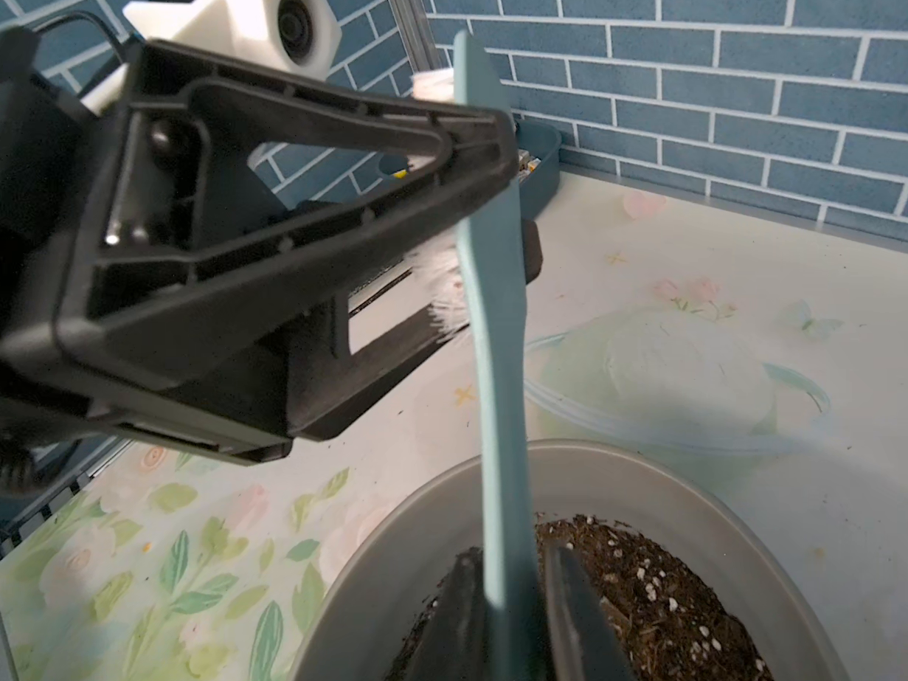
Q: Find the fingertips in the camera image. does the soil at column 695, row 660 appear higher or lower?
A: Lower.
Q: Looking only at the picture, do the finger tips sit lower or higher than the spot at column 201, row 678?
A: Higher.
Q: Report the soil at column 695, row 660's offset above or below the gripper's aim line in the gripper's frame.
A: 15.1 cm down.
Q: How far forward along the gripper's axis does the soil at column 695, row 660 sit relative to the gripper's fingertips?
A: Roughly 6.6 cm.
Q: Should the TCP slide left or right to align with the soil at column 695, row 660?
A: Right.
